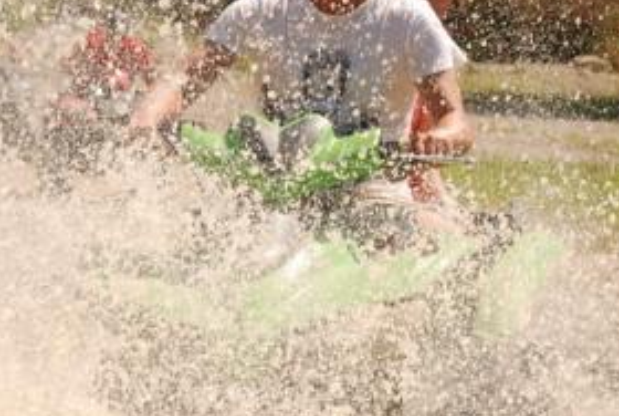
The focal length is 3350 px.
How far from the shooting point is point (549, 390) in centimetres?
908

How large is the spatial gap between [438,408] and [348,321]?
0.55m

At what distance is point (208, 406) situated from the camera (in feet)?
26.2

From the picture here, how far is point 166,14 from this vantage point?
37.3 metres

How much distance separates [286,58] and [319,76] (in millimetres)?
264

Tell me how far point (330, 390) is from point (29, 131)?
53.6 ft

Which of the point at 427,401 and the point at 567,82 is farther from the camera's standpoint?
the point at 567,82

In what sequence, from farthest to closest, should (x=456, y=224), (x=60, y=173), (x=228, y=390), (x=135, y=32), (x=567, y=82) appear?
1. (x=567, y=82)
2. (x=135, y=32)
3. (x=60, y=173)
4. (x=456, y=224)
5. (x=228, y=390)

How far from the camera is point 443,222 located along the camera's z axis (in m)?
9.35

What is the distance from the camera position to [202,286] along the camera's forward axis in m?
8.14

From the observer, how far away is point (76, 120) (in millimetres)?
24115

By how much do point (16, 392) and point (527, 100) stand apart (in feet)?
95.3

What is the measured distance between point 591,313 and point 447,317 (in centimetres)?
734

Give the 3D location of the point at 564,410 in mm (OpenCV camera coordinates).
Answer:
(699, 554, 9182)

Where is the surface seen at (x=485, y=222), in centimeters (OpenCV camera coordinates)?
(50, 4, 955)

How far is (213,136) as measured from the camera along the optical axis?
339 inches

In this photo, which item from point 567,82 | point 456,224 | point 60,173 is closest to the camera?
point 456,224

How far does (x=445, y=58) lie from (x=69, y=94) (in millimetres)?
14794

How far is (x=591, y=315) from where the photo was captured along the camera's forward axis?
15939mm

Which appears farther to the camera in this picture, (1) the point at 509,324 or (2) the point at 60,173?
(2) the point at 60,173

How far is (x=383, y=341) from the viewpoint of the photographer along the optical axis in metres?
8.39

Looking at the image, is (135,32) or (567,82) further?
(567,82)

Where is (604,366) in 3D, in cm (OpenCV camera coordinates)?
(121, 65, 1372)
